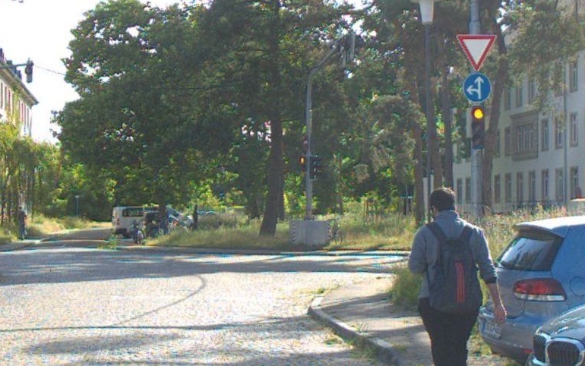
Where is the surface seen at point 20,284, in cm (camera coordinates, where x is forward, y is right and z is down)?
(2635, -590, 210)

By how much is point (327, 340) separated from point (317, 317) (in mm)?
3160

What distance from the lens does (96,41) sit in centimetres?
6821

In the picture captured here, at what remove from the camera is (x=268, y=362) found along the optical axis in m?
12.5

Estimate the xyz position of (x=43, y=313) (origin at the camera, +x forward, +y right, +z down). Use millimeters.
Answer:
(18308, -3764, 1891)

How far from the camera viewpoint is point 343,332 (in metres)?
16.0

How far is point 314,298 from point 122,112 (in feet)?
167

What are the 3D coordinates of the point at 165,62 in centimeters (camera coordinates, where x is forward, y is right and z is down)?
(6459, -674, -606)

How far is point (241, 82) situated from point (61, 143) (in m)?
18.0

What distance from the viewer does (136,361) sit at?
12.4m

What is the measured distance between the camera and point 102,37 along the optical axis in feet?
218

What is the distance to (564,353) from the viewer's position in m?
8.55

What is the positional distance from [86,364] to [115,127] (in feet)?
175

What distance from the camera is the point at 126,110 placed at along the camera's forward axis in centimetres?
6905

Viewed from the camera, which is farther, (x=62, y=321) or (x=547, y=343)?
(x=62, y=321)

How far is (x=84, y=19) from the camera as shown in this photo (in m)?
66.9

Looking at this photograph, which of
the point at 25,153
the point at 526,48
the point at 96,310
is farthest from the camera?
the point at 25,153

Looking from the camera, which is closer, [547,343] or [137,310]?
[547,343]

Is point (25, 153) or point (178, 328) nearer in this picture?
point (178, 328)

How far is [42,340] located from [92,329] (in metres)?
1.44

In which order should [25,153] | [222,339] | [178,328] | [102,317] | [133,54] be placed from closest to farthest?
1. [222,339]
2. [178,328]
3. [102,317]
4. [133,54]
5. [25,153]

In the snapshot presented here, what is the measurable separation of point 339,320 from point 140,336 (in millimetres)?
3001

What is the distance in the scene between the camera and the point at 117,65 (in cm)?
6664
